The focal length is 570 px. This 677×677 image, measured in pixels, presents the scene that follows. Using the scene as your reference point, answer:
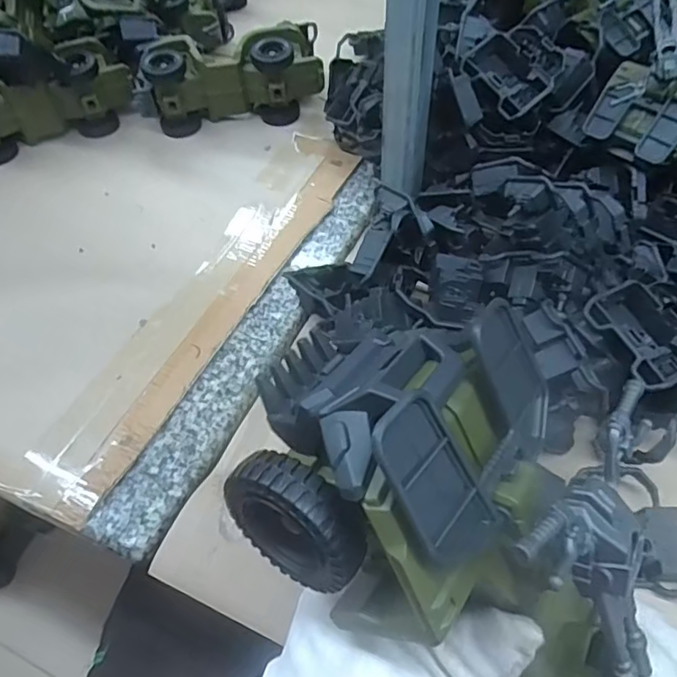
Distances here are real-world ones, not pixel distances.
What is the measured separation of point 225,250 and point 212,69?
0.237 meters

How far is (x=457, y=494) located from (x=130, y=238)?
1.516 feet

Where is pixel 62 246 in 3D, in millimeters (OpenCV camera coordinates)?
(-254, -85, 521)

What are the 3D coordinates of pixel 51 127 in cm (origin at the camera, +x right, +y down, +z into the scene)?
(-32.5, -23.9, 64.2)

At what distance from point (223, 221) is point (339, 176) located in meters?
0.132

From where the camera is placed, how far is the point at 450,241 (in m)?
0.452

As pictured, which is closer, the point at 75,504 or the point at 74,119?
the point at 75,504

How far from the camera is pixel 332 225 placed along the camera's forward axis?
0.545 metres

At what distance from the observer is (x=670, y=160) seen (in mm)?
412

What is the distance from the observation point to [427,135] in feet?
1.595

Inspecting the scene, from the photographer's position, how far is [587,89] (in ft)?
1.597

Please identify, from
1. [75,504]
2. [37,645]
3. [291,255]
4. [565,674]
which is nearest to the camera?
[565,674]

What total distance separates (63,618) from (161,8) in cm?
107.2

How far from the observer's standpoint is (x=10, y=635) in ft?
3.426

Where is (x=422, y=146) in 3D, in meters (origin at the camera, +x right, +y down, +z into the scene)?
(0.072, -0.164, 0.486)

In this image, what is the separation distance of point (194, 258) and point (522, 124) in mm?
311

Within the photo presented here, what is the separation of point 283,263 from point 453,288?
177 mm

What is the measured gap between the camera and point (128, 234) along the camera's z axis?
0.529 metres

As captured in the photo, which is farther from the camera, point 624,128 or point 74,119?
point 74,119

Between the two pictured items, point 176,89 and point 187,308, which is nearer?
point 187,308

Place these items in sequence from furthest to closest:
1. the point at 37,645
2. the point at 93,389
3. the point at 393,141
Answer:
the point at 37,645 → the point at 393,141 → the point at 93,389

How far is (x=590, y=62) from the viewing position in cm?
47.7

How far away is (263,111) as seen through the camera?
652mm
